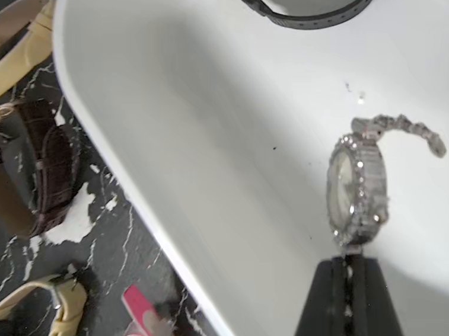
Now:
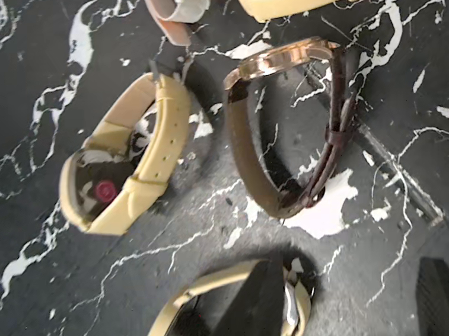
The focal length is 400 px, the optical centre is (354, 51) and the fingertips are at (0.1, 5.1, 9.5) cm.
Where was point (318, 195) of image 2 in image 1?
[50, 210]
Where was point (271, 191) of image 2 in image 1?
[30, 223]
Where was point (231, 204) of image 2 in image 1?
[20, 246]
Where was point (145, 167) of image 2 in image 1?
out of view
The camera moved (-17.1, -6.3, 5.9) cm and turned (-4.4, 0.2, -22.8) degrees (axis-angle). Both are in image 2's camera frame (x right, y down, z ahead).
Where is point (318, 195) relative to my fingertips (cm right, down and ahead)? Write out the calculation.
Match in image 1: (50, 210)
Lens distortion: small
With the camera's turn undone = (50, 210) rotated by (4.4, -0.2, 22.8) degrees = (21, 49)
Shift in x = 21 − 318 = -297 px
Pixels from centre = 21 − 354 = -333 px
Depth = (focal length × move right − pixels from centre × move ahead) / shift = (400 × (-17.1) − (-333) × 5.9) / (-297) = (-6840 − (-1964.7)) / (-297) = -4875.3 / (-297) = 16.4 cm
Right of the camera ≈ -1.5 cm
Down from the camera ≈ 5.5 cm
From the fingertips = (right, down, depth) − fingertips = (-1.5, 5.5, 16.4) − (0.1, 5.1, 9.5) = (-1.6, 0.4, 6.9) cm
Between the fingers? no
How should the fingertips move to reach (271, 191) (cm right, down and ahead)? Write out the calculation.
Match in image 1: (30, 223)
Lens distortion: small
With the camera's turn undone = (30, 223) rotated by (4.4, -0.2, 22.8) degrees = (-2, 53)
Shift in x = -2 − 271 = -273 px
Pixels from centre = -2 − 354 = -356 px
Depth = (focal length × move right − pixels from centre × move ahead) / shift = (400 × (-17.1) − (-356) × 5.9) / (-273) = (-6840 − (-2100.4)) / (-273) = -4739.6 / (-273) = 17.4 cm
Right of the camera ≈ -3.6 cm
Down from the camera ≈ 5.7 cm
From the fingertips = (right, down, depth) − fingertips = (-3.6, 5.7, 17.4) − (0.1, 5.1, 9.5) = (-3.7, 0.6, 7.9) cm
Between the fingers? no
